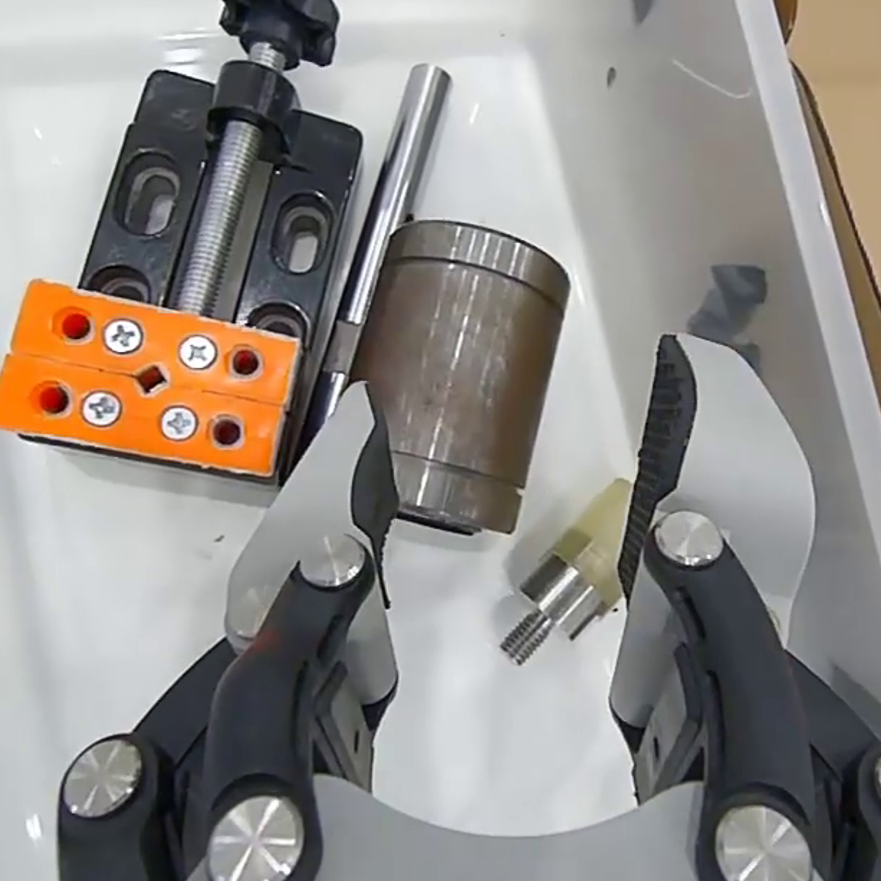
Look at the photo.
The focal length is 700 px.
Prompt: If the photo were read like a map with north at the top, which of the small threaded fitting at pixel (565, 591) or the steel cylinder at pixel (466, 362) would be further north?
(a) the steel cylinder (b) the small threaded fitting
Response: a

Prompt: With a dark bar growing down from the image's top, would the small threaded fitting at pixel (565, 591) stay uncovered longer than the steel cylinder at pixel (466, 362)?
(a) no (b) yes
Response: b

